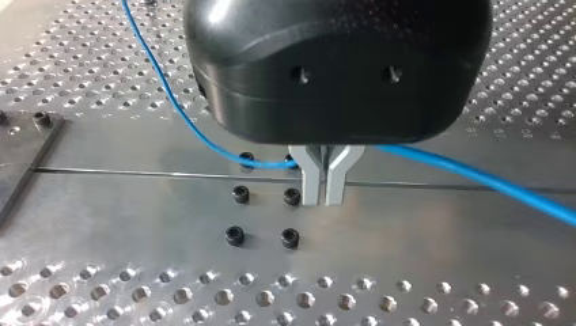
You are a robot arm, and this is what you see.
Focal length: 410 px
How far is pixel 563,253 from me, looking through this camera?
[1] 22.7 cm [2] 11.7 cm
1
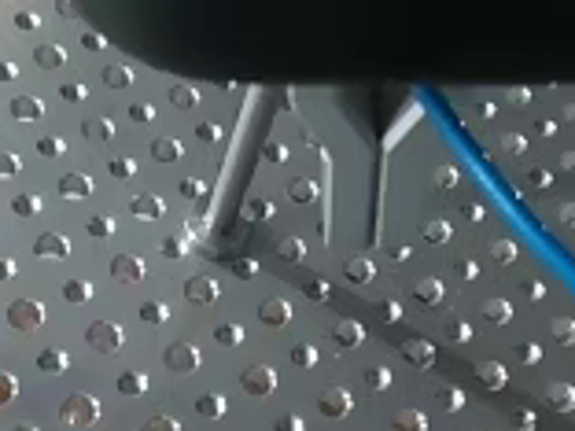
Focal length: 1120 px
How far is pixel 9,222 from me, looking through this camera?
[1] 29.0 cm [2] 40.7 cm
1
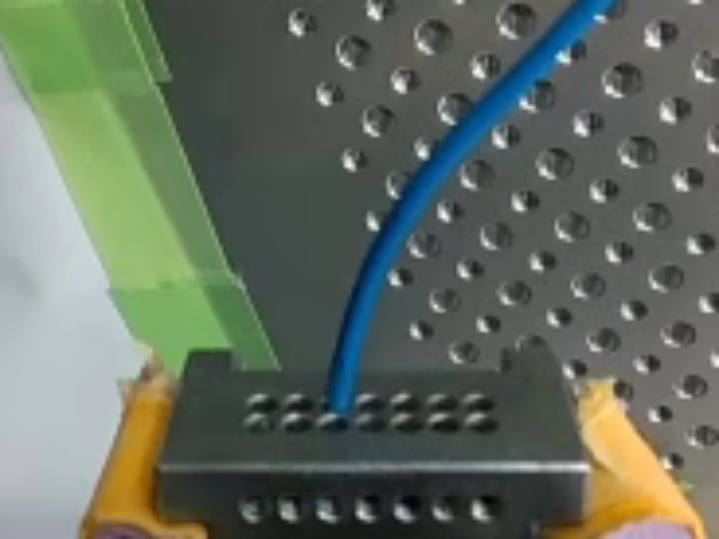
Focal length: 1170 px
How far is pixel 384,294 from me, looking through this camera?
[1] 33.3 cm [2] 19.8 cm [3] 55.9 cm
1
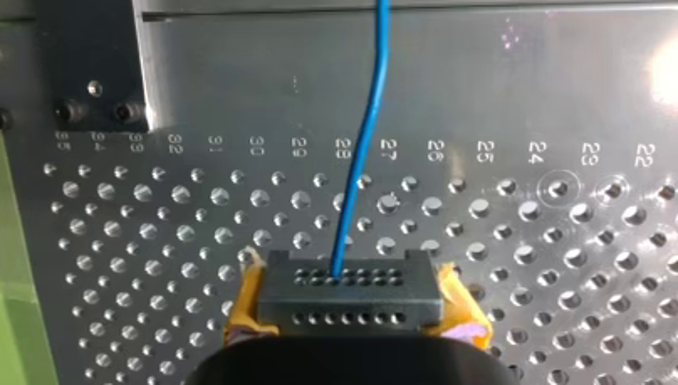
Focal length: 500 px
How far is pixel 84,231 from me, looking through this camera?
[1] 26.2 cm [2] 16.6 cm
1
